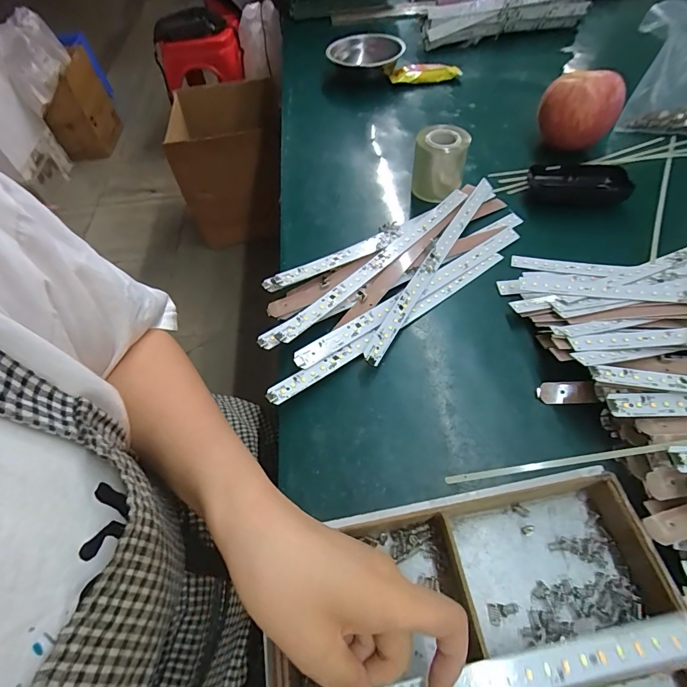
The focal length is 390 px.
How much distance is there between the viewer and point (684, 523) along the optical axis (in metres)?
0.243

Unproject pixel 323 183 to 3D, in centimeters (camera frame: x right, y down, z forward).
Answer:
(-2.5, -20.6, 50.9)

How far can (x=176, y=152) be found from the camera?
128.4 cm

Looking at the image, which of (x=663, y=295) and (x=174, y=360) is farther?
(x=663, y=295)

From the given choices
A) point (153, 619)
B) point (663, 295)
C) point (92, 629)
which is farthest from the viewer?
point (663, 295)

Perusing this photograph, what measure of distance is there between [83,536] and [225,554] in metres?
0.062

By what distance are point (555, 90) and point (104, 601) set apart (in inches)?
25.67

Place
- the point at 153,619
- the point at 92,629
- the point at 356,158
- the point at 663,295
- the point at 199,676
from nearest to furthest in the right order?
1. the point at 92,629
2. the point at 153,619
3. the point at 199,676
4. the point at 663,295
5. the point at 356,158

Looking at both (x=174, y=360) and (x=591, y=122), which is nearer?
(x=174, y=360)

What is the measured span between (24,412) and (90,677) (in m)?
0.112

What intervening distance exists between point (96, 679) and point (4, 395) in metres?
0.122

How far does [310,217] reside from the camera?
46.4cm

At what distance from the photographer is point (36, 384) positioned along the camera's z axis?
0.586 ft

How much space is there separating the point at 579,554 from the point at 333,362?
225mm

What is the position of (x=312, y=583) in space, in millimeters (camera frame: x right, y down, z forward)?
(-14, 111, 180)

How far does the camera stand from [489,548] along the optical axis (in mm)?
261

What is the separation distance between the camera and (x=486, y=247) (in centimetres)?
42.4

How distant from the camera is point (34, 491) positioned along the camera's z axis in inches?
6.27

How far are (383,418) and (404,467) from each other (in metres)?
0.045

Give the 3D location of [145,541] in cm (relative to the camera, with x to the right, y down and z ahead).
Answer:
(-9.2, 9.2, 18.2)

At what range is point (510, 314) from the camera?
379 millimetres

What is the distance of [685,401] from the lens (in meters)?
0.279
